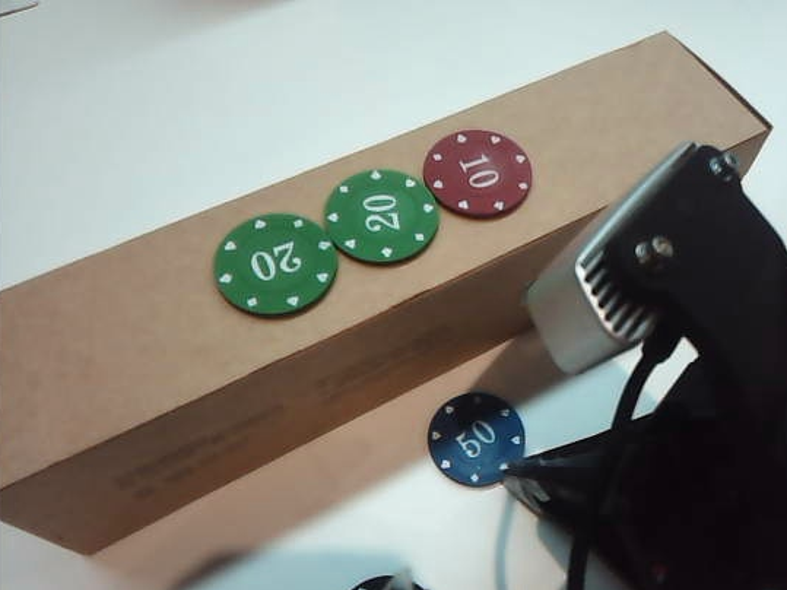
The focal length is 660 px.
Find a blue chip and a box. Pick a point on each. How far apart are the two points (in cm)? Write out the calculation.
Blue chip: at (476, 440), depth ≈ 26.2 cm
Box: at (165, 320), depth ≈ 20.5 cm
Gap across the image ≈ 10.6 cm
Depth gap = 26.2 - 20.5 = 5.7 cm
Distance = √(gap across the image² + depth gap²) = √(10.6² + 5.7²) = 12.0 cm
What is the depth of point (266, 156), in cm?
32.1
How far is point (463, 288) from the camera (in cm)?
22.6
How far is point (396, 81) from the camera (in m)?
0.348
